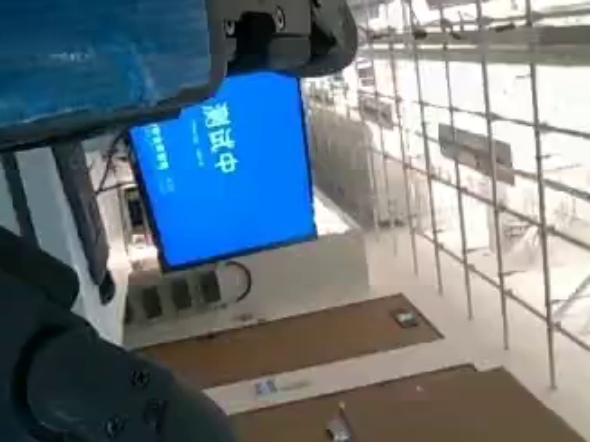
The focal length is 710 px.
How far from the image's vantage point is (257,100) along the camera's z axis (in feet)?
4.428

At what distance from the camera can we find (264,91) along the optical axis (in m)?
1.344

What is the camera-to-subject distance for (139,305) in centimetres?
460.7

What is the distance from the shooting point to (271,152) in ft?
4.624

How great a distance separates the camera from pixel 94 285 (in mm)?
1292

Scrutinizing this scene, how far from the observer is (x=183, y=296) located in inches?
183.72

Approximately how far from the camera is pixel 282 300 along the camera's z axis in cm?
484.3

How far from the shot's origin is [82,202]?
47.24 inches
